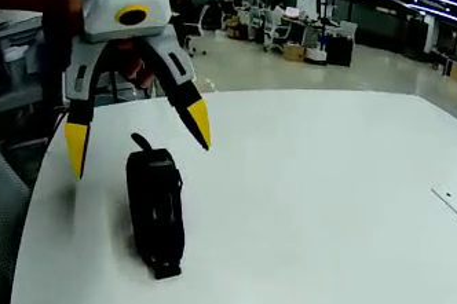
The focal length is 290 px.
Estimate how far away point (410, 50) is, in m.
4.39
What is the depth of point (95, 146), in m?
0.45
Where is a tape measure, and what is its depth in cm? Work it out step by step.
Position in the image: (154, 207)
Endpoints: (130, 208), (181, 202)
Size in the image = sqrt((181 - 130)^2 + (208 - 202)^2) = 51 px
True size ≈ 4.5 cm
Distance = focal length * true size / size in the image = 290 * 4.5 / 51 = 25.6 cm
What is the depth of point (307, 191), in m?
0.35
